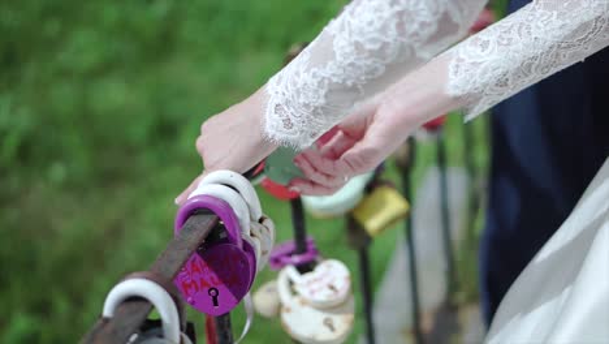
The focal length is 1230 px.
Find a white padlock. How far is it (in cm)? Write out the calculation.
Pixel: (257, 216)
Endpoints: (223, 170), (270, 254)
Apparent size = √((270 − 223)² + (254 − 170)²) = 96 px
True size ≈ 7.3 cm
Depth = focal length × true size ÷ apparent size = 1230 × 7.3 ÷ 96 = 93.5 cm
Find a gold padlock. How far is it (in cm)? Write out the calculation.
Pixel: (380, 210)
Endpoints: (358, 223), (402, 197)
Apparent size = √((402 − 358)² + (223 − 197)²) = 51 px
True size ≈ 5.2 cm
Depth = focal length × true size ÷ apparent size = 1230 × 5.2 ÷ 51 = 125.4 cm
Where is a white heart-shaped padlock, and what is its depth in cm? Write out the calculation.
Pixel: (237, 209)
Endpoints: (212, 184), (259, 270)
Apparent size = √((259 − 212)² + (270 − 184)²) = 98 px
True size ≈ 7.0 cm
Depth = focal length × true size ÷ apparent size = 1230 × 7.0 ÷ 98 = 87.9 cm
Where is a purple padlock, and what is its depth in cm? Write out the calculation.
Pixel: (216, 262)
Endpoints: (210, 196), (219, 314)
Apparent size = √((219 − 210)² + (314 − 196)²) = 118 px
True size ≈ 8.6 cm
Depth = focal length × true size ÷ apparent size = 1230 × 8.6 ÷ 118 = 89.6 cm
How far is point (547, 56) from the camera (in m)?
0.897
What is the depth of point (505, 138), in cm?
129.9
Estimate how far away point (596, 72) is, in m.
1.140
